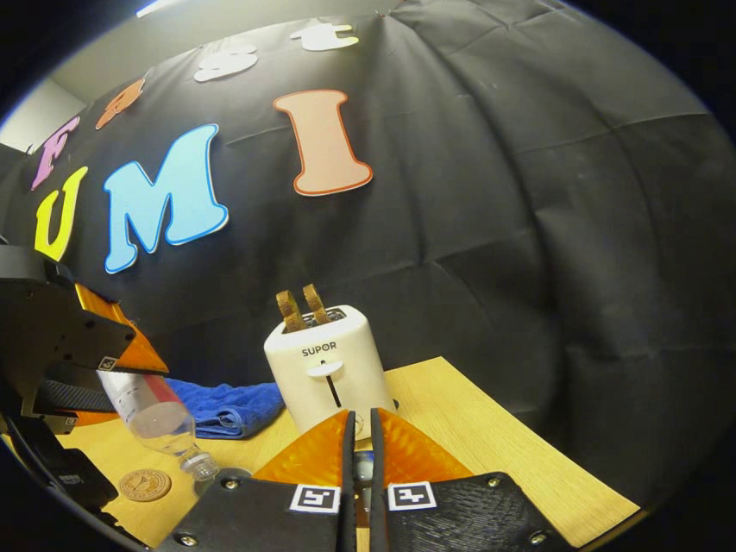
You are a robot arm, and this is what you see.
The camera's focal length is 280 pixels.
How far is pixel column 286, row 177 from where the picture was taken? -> Looks like 51.2 centimeters.
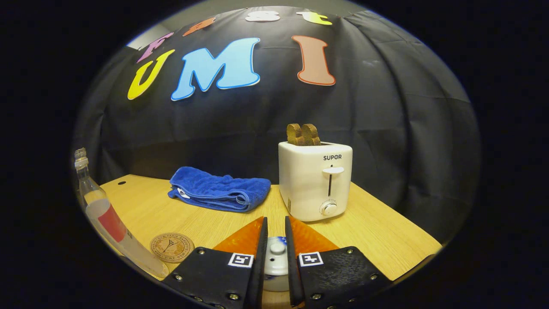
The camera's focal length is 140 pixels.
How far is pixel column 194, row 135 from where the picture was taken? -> Looks like 41.9 centimeters.
